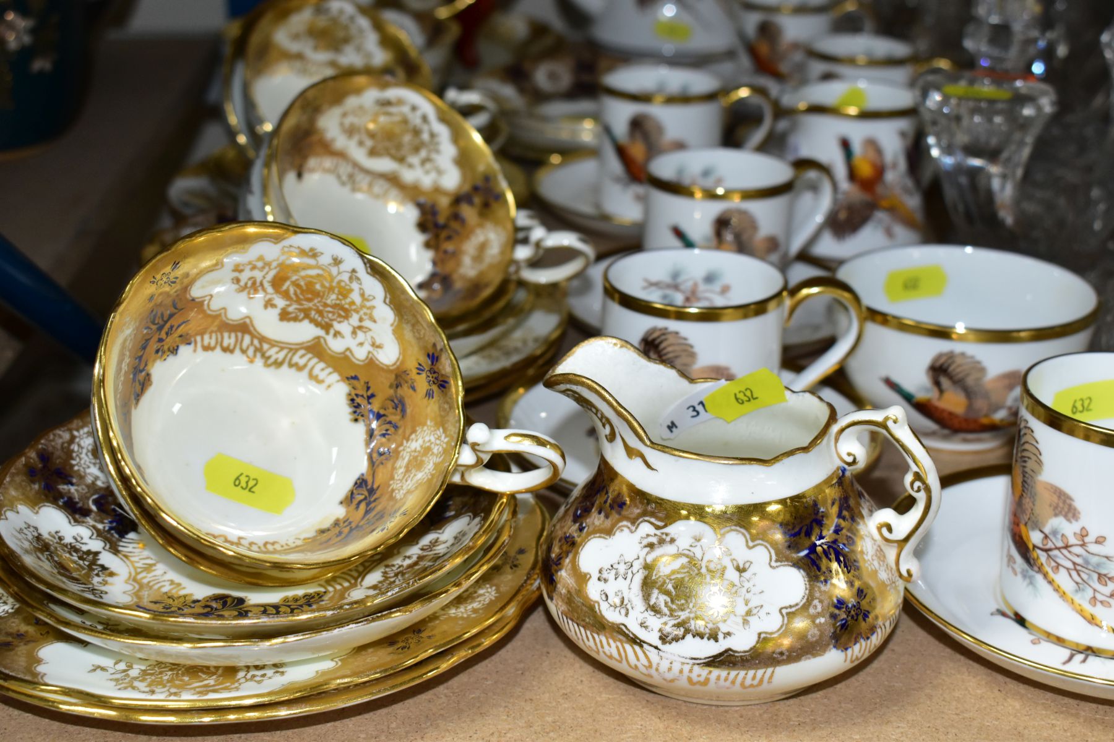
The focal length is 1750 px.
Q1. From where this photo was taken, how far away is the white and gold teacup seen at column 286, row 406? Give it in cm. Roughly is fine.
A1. Around 44cm

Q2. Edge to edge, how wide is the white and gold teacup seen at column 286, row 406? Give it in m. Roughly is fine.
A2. Around 0.08m

